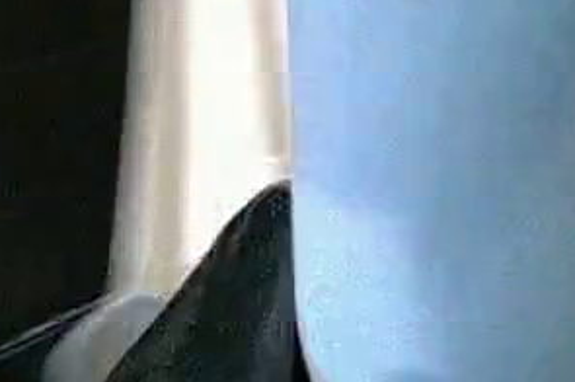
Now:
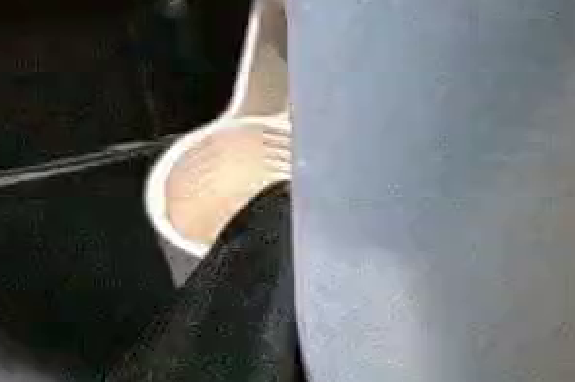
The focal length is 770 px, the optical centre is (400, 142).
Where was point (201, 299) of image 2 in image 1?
on the gripper
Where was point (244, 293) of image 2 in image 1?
on the gripper
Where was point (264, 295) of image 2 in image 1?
on the gripper
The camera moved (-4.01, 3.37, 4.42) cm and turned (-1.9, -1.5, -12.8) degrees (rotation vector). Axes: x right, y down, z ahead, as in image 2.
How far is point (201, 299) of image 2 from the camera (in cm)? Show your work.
Match in image 1: it moves with the camera, so can't triangulate
Estimated depth ≈ 7.3 cm
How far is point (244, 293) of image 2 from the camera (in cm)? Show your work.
Match in image 1: it moves with the camera, so can't triangulate
Estimated depth ≈ 7.3 cm
